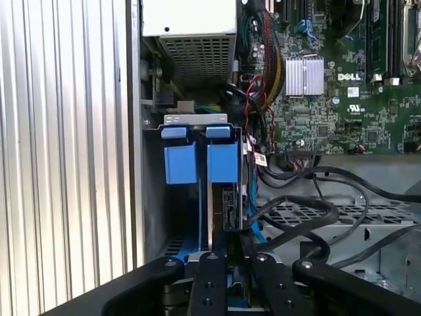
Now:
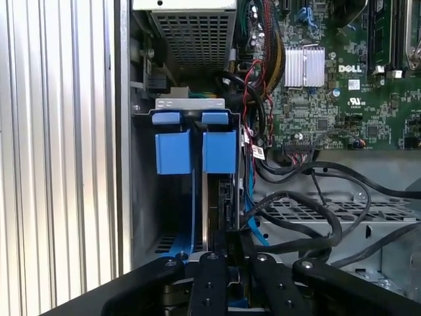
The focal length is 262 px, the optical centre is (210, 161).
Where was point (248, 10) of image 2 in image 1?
[249, 24]
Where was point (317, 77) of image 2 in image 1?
[317, 85]
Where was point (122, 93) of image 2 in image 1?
[134, 110]
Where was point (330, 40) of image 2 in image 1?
[329, 50]
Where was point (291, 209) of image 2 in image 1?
[294, 213]
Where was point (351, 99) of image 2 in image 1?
[351, 106]
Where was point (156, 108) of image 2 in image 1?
[165, 123]
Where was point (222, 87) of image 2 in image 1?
[226, 97]
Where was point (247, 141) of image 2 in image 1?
[250, 150]
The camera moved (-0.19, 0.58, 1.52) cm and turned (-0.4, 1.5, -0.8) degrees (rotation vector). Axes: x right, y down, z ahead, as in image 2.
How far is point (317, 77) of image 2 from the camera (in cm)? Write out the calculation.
Match in image 1: (317, 85)
Lens distortion: small
With the camera's turn undone = (317, 85) rotated by (0.4, -1.5, 0.8) degrees = (310, 85)
Parallax in y = 85 − 77 = 8 px, too small to triangulate
Depth ≈ 29.3 cm
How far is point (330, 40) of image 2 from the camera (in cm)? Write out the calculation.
Match in image 1: (329, 50)
Lens distortion: small
With the camera's turn undone = (329, 50) rotated by (0.4, -1.5, 0.8) degrees = (323, 51)
Parallax in y = 51 − 40 = 11 px
Pixels from centre = 51 − 161 = -110 px
Depth = (focal length × move down − pixels from centre × move ahead) / parallax = (262 × 0.58 − (-110) × 1.52) / 11 = (151.96 − (-167.2)) / 11 = 319.16 / 11 = 29.0 cm
